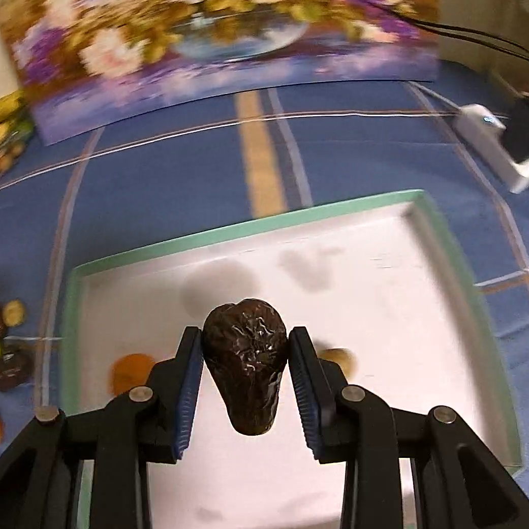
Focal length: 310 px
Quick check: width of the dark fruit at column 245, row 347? 2.8 centimeters
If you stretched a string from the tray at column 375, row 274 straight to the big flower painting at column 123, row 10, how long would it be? 38.9 centimeters
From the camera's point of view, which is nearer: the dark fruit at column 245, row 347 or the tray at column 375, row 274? the dark fruit
